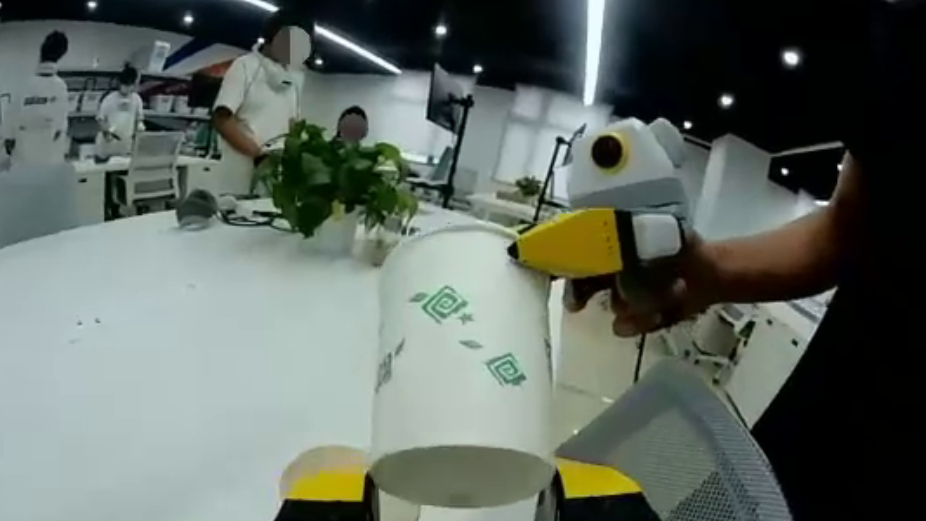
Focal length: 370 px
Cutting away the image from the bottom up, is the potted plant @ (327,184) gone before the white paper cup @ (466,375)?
no
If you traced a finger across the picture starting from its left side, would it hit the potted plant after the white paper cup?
no
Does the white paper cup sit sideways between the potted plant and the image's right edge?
yes
